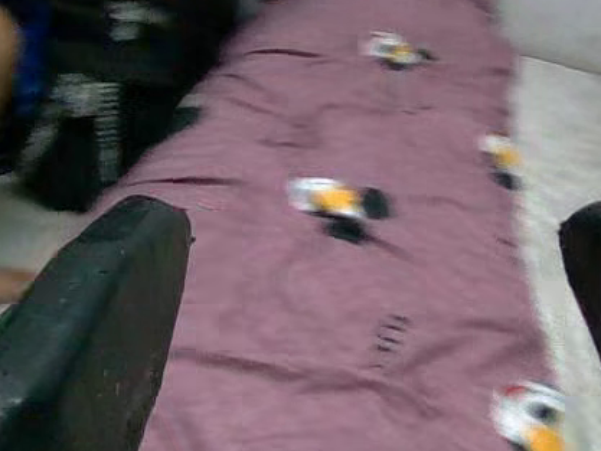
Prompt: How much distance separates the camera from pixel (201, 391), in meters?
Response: 0.495 meters

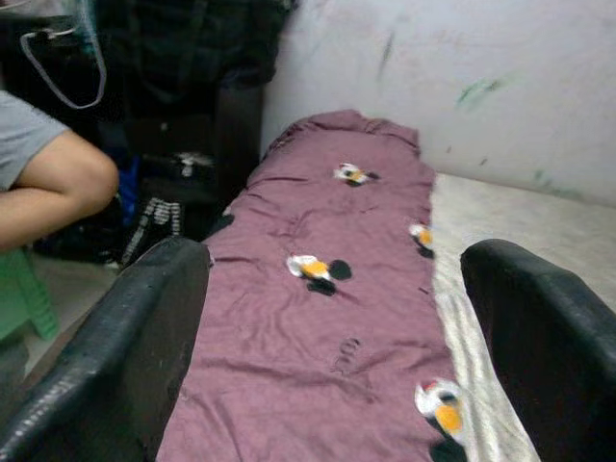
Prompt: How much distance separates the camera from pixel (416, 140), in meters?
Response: 1.297 meters

